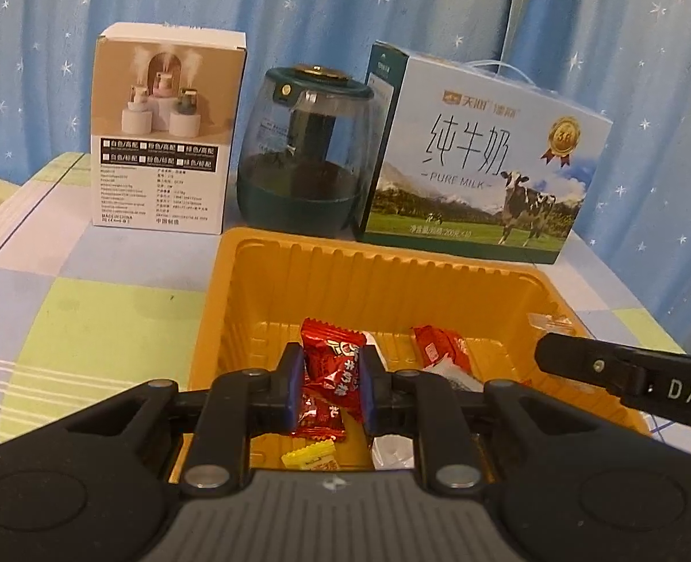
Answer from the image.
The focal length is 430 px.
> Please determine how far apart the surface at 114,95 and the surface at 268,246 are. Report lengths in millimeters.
Roughly 191 mm
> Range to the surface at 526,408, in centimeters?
Roughly 8.6 cm
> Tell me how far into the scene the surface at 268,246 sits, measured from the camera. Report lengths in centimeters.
Roughly 29.9 cm
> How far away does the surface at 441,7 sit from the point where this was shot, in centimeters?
Roughly 47.1 cm
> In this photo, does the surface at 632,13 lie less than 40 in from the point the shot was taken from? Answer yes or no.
Yes
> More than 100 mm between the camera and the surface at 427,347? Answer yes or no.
Yes
